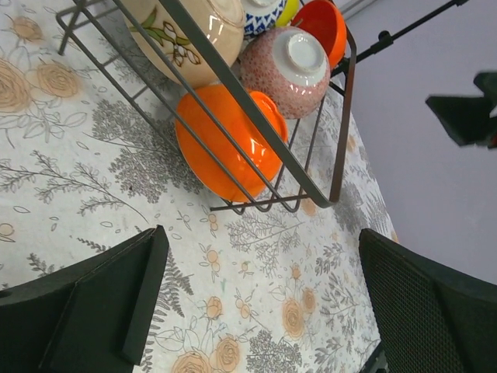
Does the beige bowl at column 161, row 29 lie left or right of the jaws? Tell me briefly.
=> Left, I think.
How far do I shift left or right to line up with the pink-red patterned bowl at column 284, row 64 in mm? Tell me briefly.
=> Approximately 24 mm right.
In this picture, how far from the camera is the pink-red patterned bowl at column 284, row 64 in mm? Tell me briefly.
=> Maybe 370 mm.
